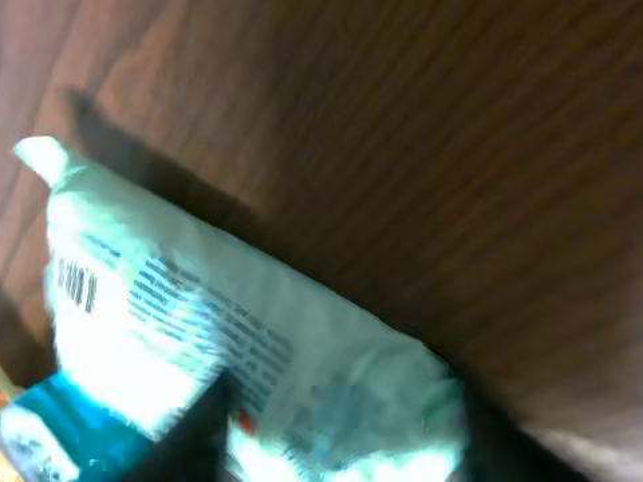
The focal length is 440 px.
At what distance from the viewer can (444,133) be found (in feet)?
0.24

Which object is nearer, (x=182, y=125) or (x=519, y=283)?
(x=519, y=283)

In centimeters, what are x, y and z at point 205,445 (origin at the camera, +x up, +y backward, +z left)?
(-3.1, -6.7, 1.8)

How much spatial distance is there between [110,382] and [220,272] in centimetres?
4.6

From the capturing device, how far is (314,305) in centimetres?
8.6

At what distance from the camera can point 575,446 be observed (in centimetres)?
8.5

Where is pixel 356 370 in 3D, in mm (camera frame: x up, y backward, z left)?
(-24, -79, -7)

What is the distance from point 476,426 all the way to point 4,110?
0.518ft

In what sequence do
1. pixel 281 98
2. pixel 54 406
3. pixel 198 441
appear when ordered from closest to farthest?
1. pixel 198 441
2. pixel 281 98
3. pixel 54 406

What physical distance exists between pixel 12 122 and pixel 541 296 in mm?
157

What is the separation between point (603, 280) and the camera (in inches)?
2.78

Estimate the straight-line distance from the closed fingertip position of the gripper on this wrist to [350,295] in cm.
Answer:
2.3

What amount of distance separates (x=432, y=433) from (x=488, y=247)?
3.4cm

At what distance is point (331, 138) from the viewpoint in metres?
0.09

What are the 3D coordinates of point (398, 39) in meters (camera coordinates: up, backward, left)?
(0.034, -0.072, -0.013)

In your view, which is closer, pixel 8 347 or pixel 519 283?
pixel 519 283

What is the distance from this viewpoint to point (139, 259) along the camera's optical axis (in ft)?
0.31

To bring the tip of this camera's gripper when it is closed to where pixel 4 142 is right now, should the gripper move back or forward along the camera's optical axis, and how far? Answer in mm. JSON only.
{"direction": "forward", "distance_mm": 50}

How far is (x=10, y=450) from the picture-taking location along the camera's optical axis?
6.14 inches

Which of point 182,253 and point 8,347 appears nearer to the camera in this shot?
point 182,253

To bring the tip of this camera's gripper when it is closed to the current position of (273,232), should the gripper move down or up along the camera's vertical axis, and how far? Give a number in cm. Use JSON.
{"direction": "up", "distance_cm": 3.6}

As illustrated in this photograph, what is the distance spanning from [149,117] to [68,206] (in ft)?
0.09

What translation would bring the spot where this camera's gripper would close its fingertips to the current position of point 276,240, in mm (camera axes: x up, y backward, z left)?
(35, -8, 13)

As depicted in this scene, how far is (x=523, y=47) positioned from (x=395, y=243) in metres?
0.04

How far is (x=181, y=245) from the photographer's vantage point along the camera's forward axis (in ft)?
0.31

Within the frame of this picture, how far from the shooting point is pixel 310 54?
3.16 inches

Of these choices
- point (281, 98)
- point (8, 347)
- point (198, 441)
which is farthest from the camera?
point (8, 347)
